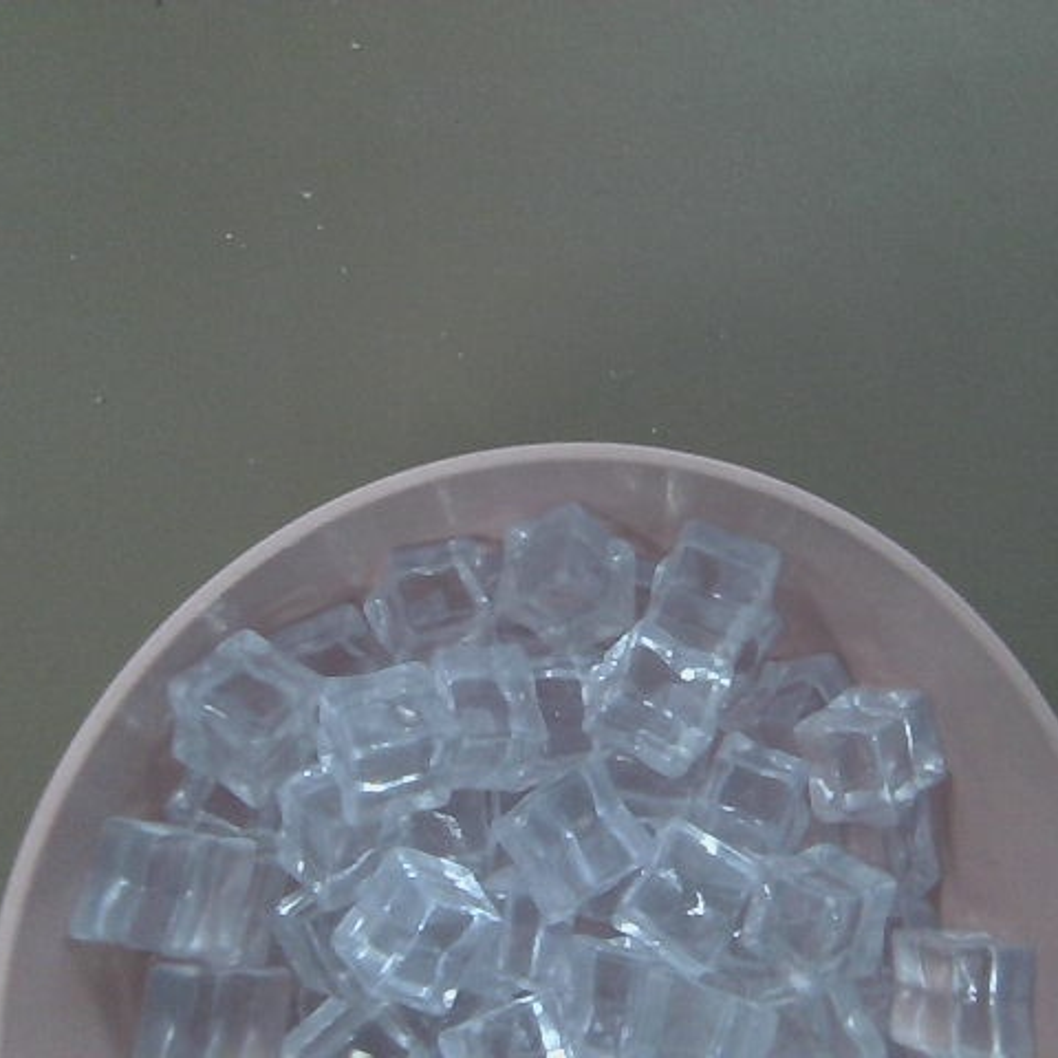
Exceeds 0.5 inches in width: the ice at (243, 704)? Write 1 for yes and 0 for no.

1

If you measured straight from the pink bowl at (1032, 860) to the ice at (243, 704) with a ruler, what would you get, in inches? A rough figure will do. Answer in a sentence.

My estimate is 7 inches.

